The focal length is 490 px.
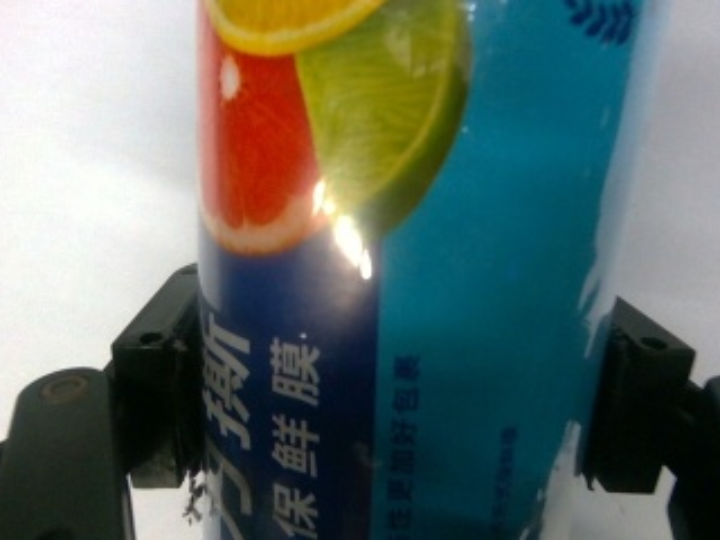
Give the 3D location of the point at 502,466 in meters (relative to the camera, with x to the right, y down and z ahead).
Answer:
(0.017, 0.024, 0.060)

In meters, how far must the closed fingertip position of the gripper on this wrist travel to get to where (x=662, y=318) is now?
0.085

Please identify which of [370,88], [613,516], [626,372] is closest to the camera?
[370,88]

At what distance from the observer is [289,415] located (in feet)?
0.188

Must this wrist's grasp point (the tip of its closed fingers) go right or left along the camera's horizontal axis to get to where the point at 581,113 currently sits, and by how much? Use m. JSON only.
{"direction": "right", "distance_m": 0.021}

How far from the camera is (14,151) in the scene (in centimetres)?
15.0

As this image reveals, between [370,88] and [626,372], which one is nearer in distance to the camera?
[370,88]

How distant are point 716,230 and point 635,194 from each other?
0.073ft

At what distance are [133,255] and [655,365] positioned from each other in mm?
140

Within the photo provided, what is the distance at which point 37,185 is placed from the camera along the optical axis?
15.1cm

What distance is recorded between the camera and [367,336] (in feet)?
0.175

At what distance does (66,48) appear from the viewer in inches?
5.69

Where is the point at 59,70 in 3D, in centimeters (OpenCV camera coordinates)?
(-9.4, -6.2, 14.6)

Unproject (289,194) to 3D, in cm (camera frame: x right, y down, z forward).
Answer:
(-0.8, -0.8, 5.2)

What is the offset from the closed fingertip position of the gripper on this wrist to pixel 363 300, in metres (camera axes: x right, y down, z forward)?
(0.000, -0.003, -0.060)

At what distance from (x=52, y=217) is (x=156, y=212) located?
0.120 ft

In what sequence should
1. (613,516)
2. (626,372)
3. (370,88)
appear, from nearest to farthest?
1. (370,88)
2. (626,372)
3. (613,516)

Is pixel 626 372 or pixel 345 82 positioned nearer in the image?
pixel 345 82

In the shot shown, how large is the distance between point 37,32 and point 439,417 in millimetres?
168

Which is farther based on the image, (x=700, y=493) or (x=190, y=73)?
(x=190, y=73)

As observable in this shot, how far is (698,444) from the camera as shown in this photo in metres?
0.068

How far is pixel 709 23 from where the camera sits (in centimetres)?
12.8

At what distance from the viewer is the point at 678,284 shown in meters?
0.137

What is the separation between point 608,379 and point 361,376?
0.043m

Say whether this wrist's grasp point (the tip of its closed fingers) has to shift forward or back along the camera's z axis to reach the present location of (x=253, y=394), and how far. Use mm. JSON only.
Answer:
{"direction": "back", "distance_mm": 54}

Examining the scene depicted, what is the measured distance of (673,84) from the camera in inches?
5.13
